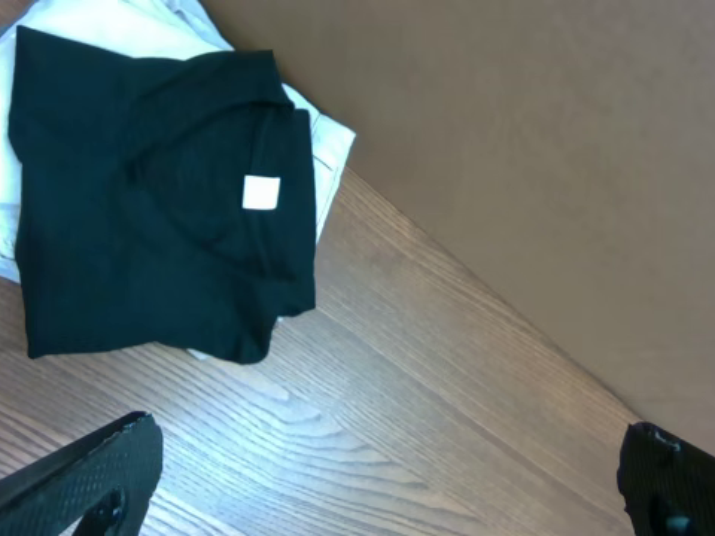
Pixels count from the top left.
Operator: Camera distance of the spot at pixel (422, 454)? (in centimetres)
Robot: The depth is 52.5 cm.
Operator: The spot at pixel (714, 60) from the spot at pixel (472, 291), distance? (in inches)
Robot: They're about 14.8 in apart.
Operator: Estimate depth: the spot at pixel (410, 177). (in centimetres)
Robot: I'd estimate 52.7 cm.
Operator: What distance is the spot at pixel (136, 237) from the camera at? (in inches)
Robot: 14.3 in.
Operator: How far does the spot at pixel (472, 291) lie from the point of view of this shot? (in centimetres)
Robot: Around 61.4 cm.
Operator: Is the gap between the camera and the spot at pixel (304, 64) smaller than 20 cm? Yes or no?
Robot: No
